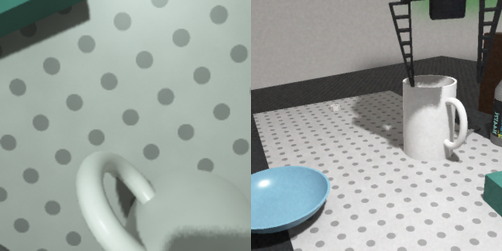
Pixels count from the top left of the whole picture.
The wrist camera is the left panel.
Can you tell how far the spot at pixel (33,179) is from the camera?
~0.22 m
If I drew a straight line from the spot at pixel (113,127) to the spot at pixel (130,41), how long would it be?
~0.05 m
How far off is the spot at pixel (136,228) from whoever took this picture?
~0.15 m
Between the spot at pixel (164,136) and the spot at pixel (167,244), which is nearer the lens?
the spot at pixel (167,244)
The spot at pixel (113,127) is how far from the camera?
~0.21 m
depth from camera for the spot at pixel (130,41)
~0.20 m
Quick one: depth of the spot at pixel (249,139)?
~0.20 m
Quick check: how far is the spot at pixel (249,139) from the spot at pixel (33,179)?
~0.13 m
